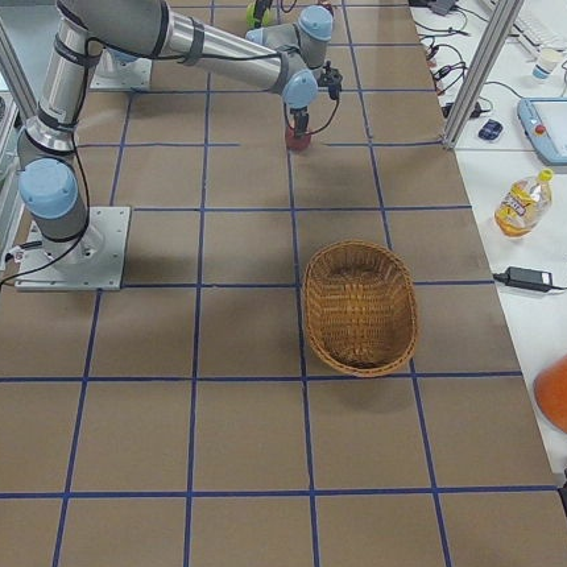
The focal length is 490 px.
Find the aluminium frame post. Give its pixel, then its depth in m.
(501, 25), 1.100 m
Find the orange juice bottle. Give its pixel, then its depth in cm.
(525, 205), 126.0 cm
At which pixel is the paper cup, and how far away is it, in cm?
(542, 69), 165.2 cm
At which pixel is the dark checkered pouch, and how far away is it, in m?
(491, 129), 1.518 m
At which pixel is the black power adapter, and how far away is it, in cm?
(536, 278), 125.5 cm
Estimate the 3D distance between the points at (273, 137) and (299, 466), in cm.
94.3
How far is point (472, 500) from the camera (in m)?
0.933
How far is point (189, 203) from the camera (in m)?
1.309
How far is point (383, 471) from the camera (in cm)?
96.2
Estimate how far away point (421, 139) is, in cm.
142.5
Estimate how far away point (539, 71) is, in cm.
165.6
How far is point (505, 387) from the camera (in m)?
1.047
